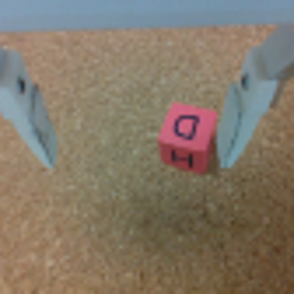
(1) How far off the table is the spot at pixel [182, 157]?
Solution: 0.018 metres
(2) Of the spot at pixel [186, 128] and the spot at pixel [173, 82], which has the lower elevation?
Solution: the spot at pixel [173, 82]
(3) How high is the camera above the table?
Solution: 0.252 metres
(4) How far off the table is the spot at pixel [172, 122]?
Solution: 0.033 metres
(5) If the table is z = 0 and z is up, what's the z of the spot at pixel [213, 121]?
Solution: 0.033 metres
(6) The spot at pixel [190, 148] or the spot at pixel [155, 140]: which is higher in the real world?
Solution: the spot at pixel [190, 148]
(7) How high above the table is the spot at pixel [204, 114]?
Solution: 0.033 metres
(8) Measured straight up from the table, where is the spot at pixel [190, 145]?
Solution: 0.034 metres
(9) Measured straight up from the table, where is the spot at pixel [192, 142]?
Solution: 0.034 metres
